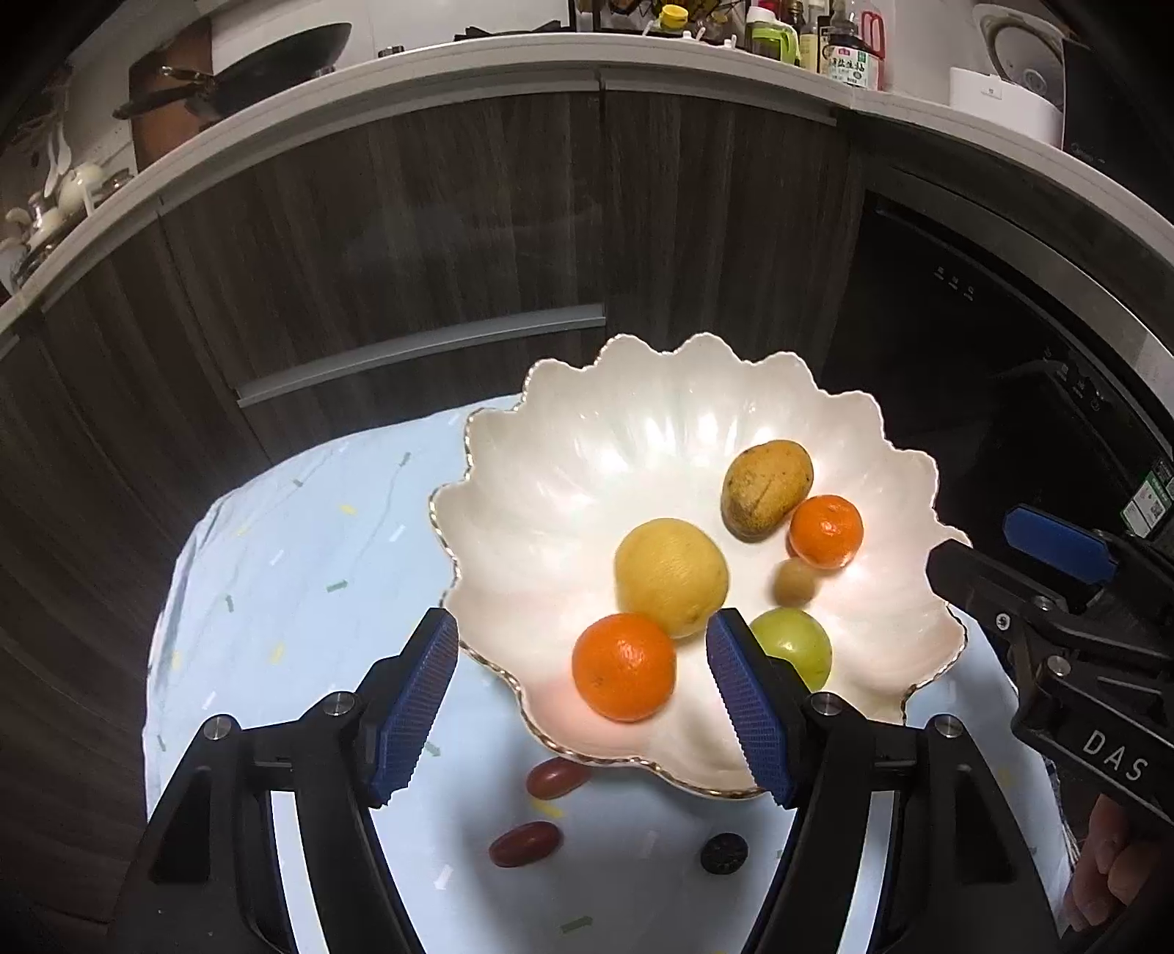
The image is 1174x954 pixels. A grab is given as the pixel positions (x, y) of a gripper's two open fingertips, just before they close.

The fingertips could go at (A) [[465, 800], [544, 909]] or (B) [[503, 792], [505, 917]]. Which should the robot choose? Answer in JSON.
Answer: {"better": "A", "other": "blocked"}

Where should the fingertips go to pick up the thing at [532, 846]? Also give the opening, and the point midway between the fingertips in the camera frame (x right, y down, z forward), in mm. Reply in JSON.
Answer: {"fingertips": [[500, 818], [554, 870]], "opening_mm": 35, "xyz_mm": [-25, 156, 160]}

